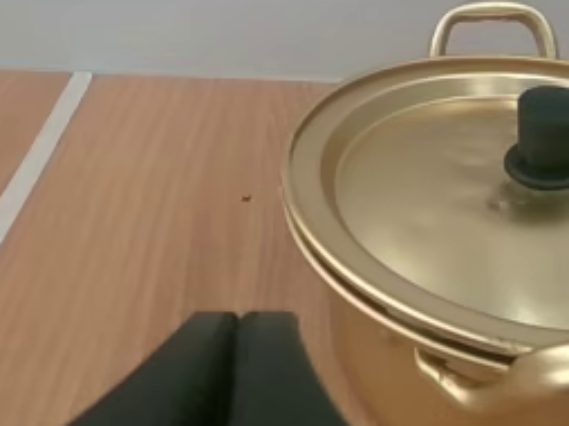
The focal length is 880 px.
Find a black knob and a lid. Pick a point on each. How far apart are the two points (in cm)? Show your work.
Black knob: at (547, 160), depth ≈ 27.4 cm
Lid: at (523, 205), depth ≈ 26.7 cm
Gap across the image ≈ 1.6 cm
Depth gap = 27.4 - 26.7 = 0.7 cm
Distance = sqrt(gap across the image^2 + depth gap^2) = sqrt(1.6^2 + 0.7^2) = 1.7 cm
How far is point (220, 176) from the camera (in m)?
0.413
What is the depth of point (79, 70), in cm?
50.0
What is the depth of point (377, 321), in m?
0.238
